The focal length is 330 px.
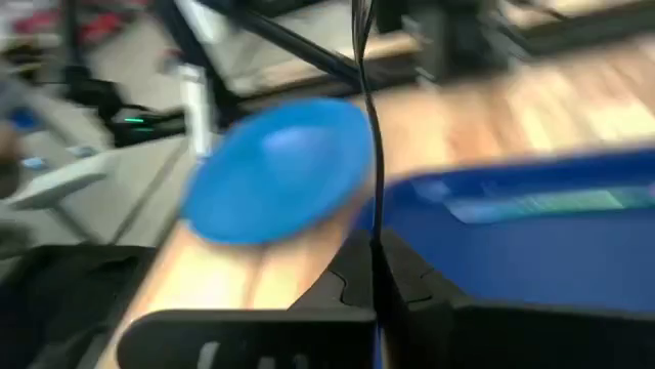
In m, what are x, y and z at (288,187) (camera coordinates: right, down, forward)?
(-0.052, -0.001, 0.400)

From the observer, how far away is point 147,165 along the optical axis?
2000mm

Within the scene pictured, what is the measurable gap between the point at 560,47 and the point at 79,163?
0.912 metres

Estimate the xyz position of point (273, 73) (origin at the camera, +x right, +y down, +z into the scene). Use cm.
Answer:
(-10.0, -19.8, 57.3)

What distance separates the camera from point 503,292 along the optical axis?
231 millimetres

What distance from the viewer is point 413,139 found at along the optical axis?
391 millimetres

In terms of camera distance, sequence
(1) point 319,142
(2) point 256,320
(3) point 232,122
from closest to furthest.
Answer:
(2) point 256,320 → (1) point 319,142 → (3) point 232,122

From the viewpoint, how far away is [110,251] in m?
0.684

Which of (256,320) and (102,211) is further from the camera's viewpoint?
(102,211)

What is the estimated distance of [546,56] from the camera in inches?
16.05

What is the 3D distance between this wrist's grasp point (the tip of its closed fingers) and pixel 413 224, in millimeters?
200

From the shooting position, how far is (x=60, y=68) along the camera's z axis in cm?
50.1

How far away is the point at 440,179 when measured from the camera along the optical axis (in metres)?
0.301

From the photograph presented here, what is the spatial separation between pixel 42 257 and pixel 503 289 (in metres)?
0.809

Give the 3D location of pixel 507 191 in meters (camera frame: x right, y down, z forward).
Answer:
(0.152, 0.003, 0.286)

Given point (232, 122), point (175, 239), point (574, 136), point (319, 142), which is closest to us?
point (574, 136)

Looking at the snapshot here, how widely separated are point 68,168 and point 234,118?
49.5cm

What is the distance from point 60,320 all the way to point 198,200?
0.383m

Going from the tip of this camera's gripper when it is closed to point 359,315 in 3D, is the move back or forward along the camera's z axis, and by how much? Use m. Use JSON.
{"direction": "back", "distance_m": 0.072}

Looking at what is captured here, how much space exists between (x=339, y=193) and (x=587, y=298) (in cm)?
21.7

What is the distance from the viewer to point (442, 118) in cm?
40.1

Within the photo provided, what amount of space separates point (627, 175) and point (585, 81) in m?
0.157

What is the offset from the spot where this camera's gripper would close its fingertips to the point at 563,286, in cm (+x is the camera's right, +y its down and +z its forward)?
(14.5, 4.8, 11.2)

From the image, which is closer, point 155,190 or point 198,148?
point 198,148

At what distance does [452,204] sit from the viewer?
0.298m

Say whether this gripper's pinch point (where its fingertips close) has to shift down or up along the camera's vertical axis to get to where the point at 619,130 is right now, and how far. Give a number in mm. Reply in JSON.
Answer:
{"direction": "up", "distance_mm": 70}

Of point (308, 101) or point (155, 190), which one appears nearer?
point (308, 101)
